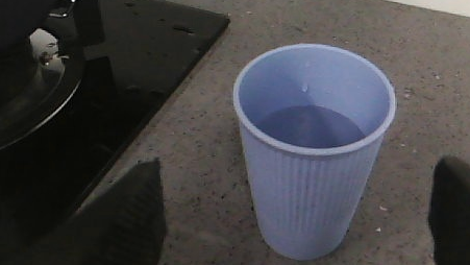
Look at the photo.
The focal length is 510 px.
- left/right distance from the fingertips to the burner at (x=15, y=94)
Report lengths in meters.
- 0.21 meters left.
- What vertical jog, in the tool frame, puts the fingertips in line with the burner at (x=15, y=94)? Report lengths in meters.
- 0.09 meters down.
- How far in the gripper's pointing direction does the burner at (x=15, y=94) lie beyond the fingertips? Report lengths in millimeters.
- 247 millimeters.
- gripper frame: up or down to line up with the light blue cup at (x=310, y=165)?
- Down.
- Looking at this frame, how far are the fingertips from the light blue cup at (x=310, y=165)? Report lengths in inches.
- 5 inches.
